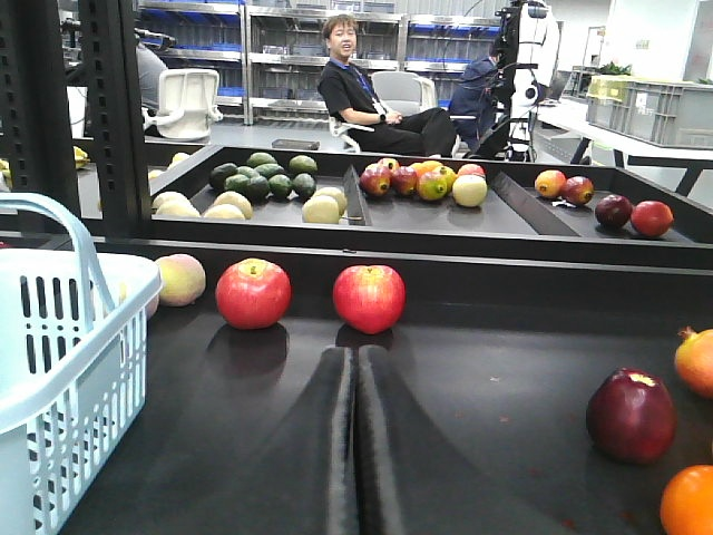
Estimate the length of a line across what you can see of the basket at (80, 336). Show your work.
True span ≈ 21.9 cm
Edge pixels: (80, 222), (80, 498)
Span in the image = 498 - 222 = 276 px
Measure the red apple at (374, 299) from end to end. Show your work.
True span ≈ 9.5 cm
Edge pixels: (333, 299), (404, 299)
Span in the image = 404 - 333 = 71 px
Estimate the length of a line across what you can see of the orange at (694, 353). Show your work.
True span ≈ 6.9 cm
Edge pixels: (694, 330), (694, 390)
Span in the image = 390 - 330 = 60 px
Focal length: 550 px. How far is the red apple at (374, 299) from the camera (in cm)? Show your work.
Depth = focal length * true span / span in the image = 550 * 9.5 / 71 = 73.6 cm
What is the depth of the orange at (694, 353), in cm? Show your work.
Depth = focal length * true span / span in the image = 550 * 6.9 / 60 = 63.2 cm
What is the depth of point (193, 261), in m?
0.802
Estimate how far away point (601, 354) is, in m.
0.725
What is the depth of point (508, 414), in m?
0.592
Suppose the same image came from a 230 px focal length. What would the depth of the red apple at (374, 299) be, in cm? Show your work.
Depth = focal length * true span / span in the image = 230 * 9.5 / 71 = 30.8 cm
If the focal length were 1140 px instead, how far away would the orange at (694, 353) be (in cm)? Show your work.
Depth = focal length * true span / span in the image = 1140 * 6.9 / 60 = 131.1 cm
